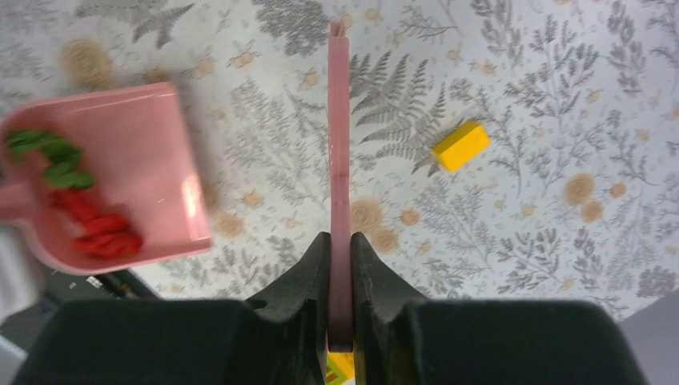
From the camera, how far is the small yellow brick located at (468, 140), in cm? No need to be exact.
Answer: About 34 cm.
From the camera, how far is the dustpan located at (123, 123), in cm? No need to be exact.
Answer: About 30 cm.
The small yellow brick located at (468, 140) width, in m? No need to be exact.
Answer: About 0.03 m.
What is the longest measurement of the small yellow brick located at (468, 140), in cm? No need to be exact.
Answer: About 5 cm.
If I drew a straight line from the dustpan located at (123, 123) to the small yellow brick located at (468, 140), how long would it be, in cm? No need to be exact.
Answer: About 32 cm.
